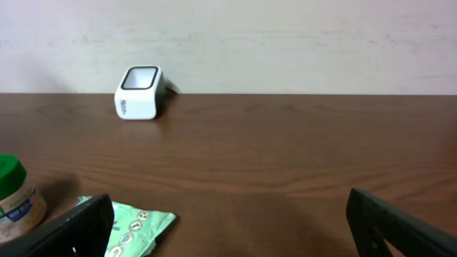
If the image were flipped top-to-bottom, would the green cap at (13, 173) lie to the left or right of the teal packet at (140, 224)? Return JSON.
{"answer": "left"}
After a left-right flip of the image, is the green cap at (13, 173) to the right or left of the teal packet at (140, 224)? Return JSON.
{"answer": "right"}
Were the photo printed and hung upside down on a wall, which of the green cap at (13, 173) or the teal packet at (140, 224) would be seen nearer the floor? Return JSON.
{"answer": "the green cap"}
